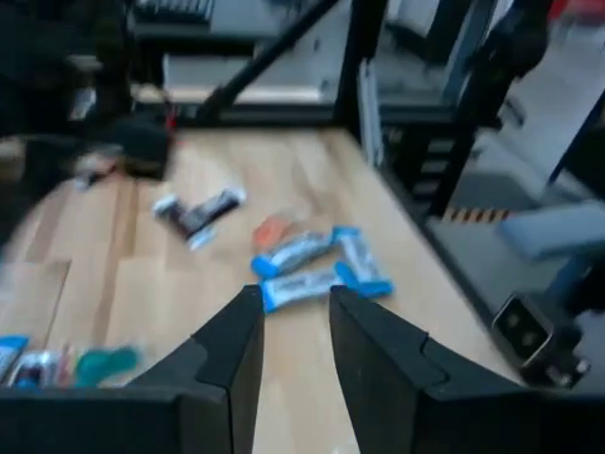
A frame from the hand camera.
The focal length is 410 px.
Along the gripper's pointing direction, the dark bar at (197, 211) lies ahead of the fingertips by 33 centimeters.
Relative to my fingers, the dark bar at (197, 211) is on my left.
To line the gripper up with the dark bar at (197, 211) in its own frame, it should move 8 centimeters left and 8 centimeters down.
